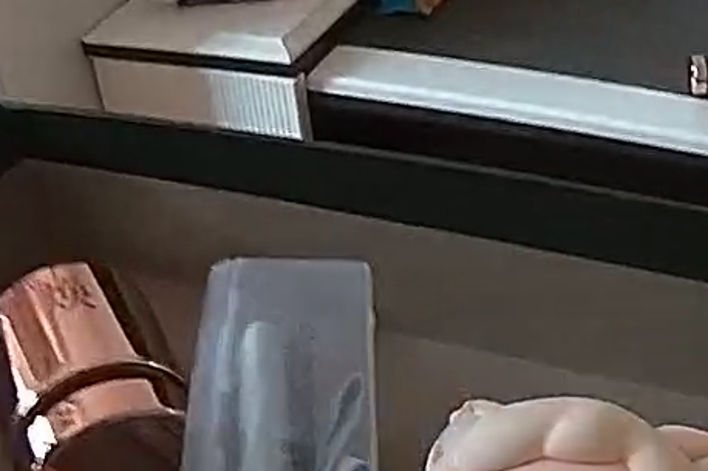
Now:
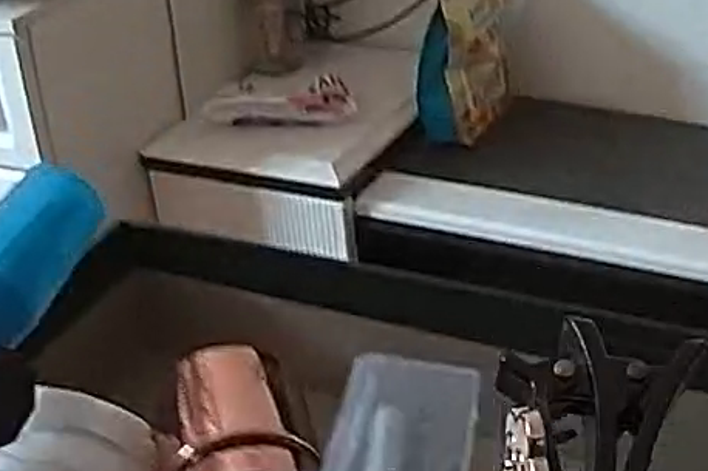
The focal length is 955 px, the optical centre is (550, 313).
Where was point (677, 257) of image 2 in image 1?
[650, 125]
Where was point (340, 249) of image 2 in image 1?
[294, 126]
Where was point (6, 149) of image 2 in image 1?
out of view
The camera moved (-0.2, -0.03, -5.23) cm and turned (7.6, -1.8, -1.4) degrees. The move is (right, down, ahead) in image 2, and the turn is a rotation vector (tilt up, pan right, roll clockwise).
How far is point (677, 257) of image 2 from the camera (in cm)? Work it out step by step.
In image 1: (650, 125)
Lens distortion: small
Without the rotation = (650, 125) rotated by (-7.6, 1.8, 1.4) degrees = (682, 256)
Shift in x = 682 − 677 = 5 px, too small to triangulate
Estimated depth ≈ 97.7 cm
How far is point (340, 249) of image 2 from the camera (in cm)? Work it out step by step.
In image 1: (294, 126)
Lens distortion: too large to triangulate
Estimated depth ≈ 107.9 cm
